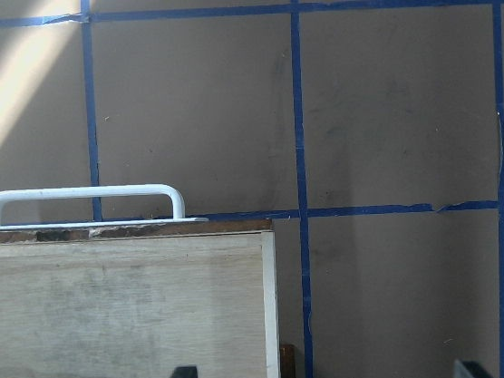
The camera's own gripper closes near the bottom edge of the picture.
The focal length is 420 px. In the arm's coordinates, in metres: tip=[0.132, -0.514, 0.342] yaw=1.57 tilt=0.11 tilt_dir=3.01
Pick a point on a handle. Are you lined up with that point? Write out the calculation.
Handle: at (136, 189)
Spot straight below the gripper: (301, 268)
Gap right in the image ≈ -0.140 m
Gap up in the image ≈ 0.086 m
Image right, in the arm's axes = (cos(yaw), sin(yaw)) = (cos(1.57), sin(1.57)) = (0.001, 1.000)
Image up, in the arm's axes = (-sin(yaw), cos(yaw)) = (-1.000, 0.001)
Move = gap right · image right + gap up · image up = -0.140 · (0.001, 1.000) + 0.086 · (-1.000, 0.001) = (-0.086, -0.140) m
Goal = tip + move = (0.132, -0.514) + (-0.086, -0.140) = (0.046, -0.654) m
Distance to move = √((-0.086)² + (-0.140)²) = 0.164 m
Lined up (within 0.02 m)? 0.164 ≥ 0.02, so no
